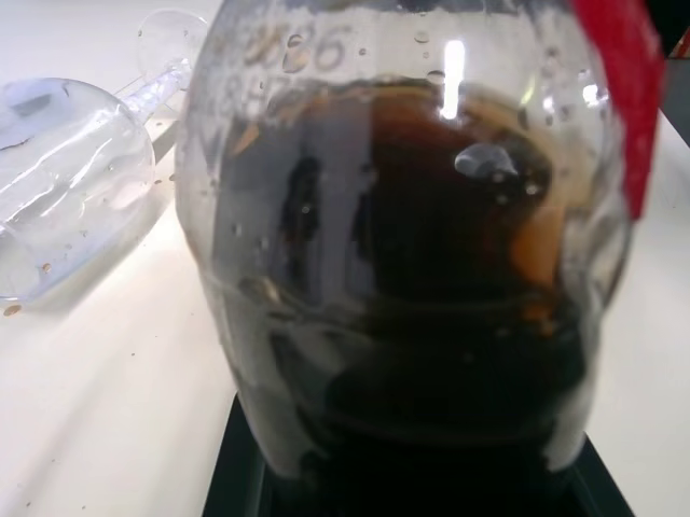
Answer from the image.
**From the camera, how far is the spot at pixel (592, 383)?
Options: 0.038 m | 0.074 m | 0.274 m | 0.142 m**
0.142 m

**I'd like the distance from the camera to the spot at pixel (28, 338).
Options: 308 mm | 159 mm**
159 mm

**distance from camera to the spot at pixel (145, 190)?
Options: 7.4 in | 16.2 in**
7.4 in

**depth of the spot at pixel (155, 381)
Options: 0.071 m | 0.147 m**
0.147 m

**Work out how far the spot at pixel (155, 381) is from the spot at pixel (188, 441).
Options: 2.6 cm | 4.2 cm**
2.6 cm

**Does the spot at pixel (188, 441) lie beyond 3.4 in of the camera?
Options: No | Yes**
Yes

